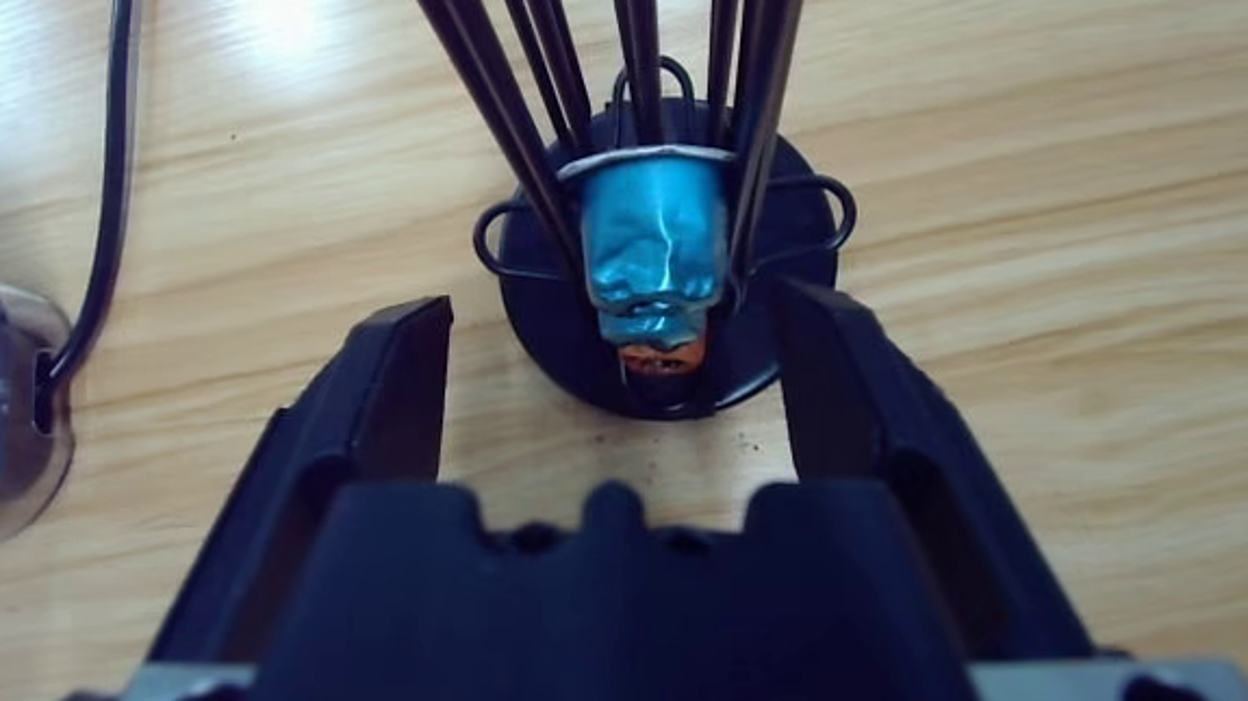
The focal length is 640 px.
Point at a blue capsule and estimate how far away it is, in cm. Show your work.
Location: (656, 246)
Edge pixels: (582, 248), (728, 248)
Size in pixels = 728 - 582 = 146 px
True size ≈ 2.6 cm
Distance from the camera = focal length · true size / size in pixels = 640 · 2.6 / 146 = 11.4 cm
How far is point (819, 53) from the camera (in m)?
0.23
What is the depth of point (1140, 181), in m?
0.21
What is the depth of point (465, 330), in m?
0.22
